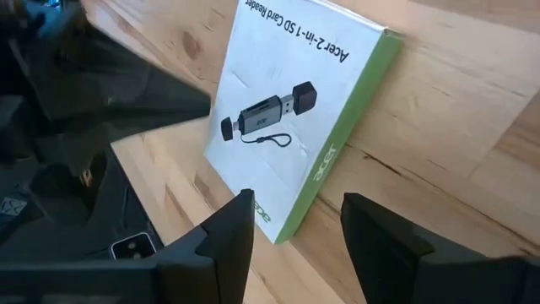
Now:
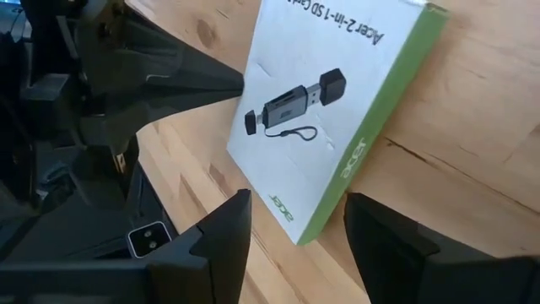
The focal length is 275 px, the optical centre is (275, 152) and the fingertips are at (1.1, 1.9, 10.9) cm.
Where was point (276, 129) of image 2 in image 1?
[253, 136]
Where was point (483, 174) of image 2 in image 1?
[452, 187]
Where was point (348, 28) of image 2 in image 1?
[317, 45]
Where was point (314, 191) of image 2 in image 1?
[289, 193]
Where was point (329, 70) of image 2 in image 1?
[301, 83]
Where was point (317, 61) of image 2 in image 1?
[290, 73]
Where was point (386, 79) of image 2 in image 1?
[352, 93]
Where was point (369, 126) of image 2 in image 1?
[339, 133]
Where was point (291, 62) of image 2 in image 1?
[265, 74]
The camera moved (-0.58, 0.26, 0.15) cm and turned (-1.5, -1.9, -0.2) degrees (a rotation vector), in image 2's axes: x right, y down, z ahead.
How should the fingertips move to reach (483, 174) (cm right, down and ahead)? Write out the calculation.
Same point in image 1: (452, 187)
Lens distortion: small
With the camera's turn undone = (452, 187) rotated by (1.5, 1.9, 0.2) degrees = (464, 181)
Shift in x = 464 - 483 = -19 px
Pixels from centre = 464 - 275 = 189 px
Depth = (focal length · move right - pixels from centre · move ahead) / shift = (275 · (-0.58) - 189 · 0.15) / (-19) = (-159.5 - 28.35) / (-19) = -187.85 / (-19) = 9.9 cm
Right of the camera = (x - centre x) · depth / focal length = (483 - 275) · 9.9 / 275 = 7.5 cm
Down from the camera = (y - centre y) · depth / focal length = (174 - 152) · 9.9 / 275 = 0.8 cm
Offset = (right, down, depth) - fingertips = (7.5, 0.8, 9.9) - (1.1, 1.9, 10.9) = (6.4, -1.1, -1.0) cm
Between the fingers? no
